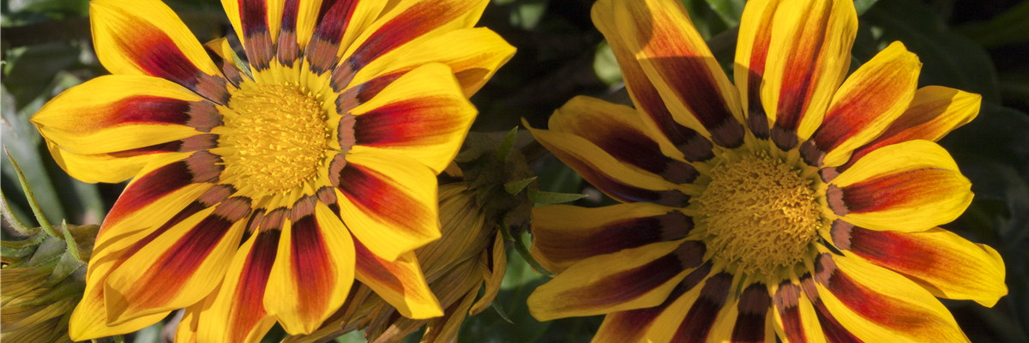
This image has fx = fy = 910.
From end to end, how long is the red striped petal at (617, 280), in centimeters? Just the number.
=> 3.0
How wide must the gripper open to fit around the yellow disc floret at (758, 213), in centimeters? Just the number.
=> 2.1
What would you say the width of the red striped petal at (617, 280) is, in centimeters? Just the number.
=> 0.9
